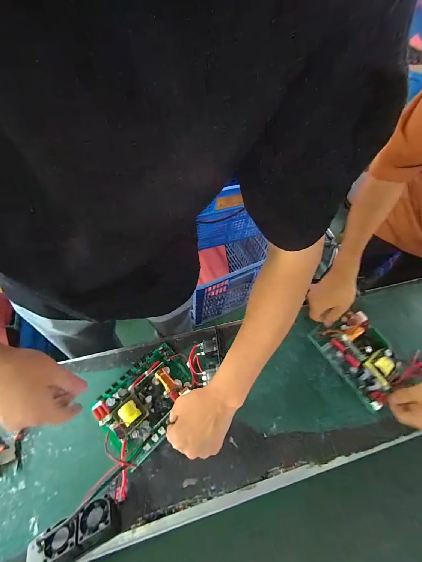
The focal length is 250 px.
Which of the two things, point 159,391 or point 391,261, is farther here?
point 391,261

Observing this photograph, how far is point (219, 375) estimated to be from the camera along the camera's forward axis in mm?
351

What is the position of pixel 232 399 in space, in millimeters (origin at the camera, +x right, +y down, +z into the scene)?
(30, 161, 335)

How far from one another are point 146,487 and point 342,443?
0.32 metres

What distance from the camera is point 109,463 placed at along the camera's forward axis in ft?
1.31

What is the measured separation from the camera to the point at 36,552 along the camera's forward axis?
0.32 meters

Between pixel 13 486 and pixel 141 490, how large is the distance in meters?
0.19

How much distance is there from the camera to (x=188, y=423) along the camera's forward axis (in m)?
0.35

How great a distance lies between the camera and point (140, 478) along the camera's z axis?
0.39m

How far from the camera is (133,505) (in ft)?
1.20

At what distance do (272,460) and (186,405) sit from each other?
0.18 m

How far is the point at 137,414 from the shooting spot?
40.1 centimetres

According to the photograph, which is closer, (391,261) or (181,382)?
(181,382)

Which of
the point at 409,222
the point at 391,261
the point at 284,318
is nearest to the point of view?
the point at 284,318

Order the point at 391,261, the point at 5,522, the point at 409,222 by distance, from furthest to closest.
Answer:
the point at 391,261
the point at 409,222
the point at 5,522

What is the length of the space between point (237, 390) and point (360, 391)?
0.24 meters

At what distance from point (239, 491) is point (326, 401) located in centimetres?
20.2

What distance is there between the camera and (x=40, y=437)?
40.4cm

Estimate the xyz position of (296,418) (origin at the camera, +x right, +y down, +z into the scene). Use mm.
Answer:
(148, 239, 432)

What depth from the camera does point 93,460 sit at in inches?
15.65

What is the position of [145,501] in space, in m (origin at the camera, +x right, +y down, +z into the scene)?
(-0.098, 0.331, 0.372)

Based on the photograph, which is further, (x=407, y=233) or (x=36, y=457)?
(x=407, y=233)

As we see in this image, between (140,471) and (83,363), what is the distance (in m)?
0.21
